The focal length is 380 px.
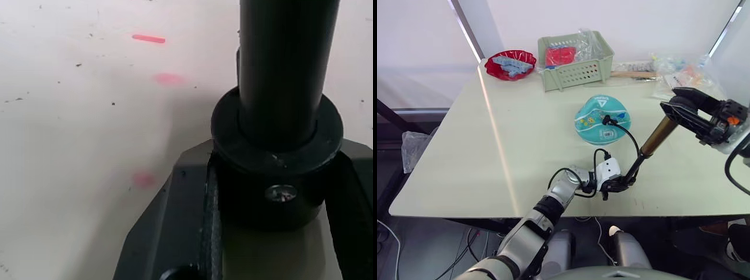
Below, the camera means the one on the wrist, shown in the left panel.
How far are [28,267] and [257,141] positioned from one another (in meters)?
0.057

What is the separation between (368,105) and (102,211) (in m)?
0.083

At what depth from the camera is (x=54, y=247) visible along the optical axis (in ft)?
0.299

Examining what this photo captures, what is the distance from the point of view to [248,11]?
61mm

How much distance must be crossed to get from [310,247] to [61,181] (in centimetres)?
6.3

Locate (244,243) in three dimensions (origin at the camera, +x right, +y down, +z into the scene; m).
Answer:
(0.014, 0.024, 0.090)

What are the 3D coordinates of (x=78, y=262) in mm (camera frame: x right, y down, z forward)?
(-24, 27, 89)

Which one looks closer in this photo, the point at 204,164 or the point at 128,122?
the point at 204,164

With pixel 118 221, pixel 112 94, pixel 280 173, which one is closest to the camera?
pixel 280 173

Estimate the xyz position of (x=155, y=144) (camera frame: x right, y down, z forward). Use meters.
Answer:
(-0.008, 0.001, 0.105)

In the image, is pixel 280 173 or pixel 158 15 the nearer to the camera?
pixel 280 173

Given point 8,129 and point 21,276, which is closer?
point 21,276

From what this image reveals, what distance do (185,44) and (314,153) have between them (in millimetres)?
68

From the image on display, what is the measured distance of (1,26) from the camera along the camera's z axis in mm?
134

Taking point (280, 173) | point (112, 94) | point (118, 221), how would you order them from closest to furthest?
point (280, 173) → point (118, 221) → point (112, 94)

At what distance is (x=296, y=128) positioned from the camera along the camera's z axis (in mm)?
71

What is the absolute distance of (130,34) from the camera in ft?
0.432

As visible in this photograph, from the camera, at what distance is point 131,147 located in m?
0.105

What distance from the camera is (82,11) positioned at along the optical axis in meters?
0.139

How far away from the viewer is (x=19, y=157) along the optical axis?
10.4 centimetres

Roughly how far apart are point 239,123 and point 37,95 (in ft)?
0.218

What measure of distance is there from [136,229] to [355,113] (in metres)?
0.077

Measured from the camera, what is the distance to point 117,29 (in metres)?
0.133
